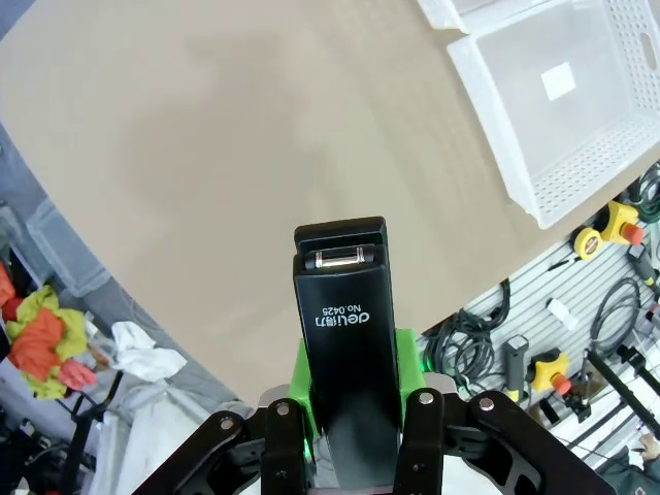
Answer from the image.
Input: does the black stapler located at (342,299) sit further than 5 cm away from the lens
(yes/no)
Output: Yes.
Input: Estimate the distance between the camera and the tabletop located at (238,155). Report lengths in cm. Leave out the unit.
Output: 34.7
Input: what is distance of the spot at (135,373) to the camera
Report lengths in cm. Leave out the unit.
Output: 139.4
